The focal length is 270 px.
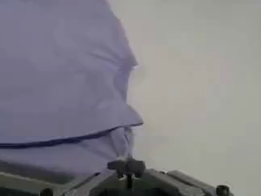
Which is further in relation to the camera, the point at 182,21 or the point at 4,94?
the point at 182,21

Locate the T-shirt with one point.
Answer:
(4, 60)

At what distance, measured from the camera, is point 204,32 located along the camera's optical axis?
0.485 m

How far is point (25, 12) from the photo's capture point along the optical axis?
405 mm

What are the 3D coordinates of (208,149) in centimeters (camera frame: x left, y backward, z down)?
(-8.4, -29.0, 5.5)

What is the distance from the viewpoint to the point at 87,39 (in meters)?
0.388

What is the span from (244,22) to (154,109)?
349mm

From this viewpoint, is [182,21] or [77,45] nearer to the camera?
[77,45]

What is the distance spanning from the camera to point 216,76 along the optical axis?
0.394m

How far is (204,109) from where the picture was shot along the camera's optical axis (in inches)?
13.21

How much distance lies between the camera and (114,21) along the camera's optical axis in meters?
0.440

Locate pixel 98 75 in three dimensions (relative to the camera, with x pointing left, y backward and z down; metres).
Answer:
(0.041, -0.337, -0.027)

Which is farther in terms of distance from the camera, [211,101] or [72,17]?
[72,17]

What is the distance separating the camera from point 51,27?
1.280 ft

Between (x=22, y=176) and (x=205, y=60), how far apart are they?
1.010 ft

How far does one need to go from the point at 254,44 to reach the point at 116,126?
0.343 m

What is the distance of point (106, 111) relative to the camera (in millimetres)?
292

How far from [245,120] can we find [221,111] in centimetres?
3.1
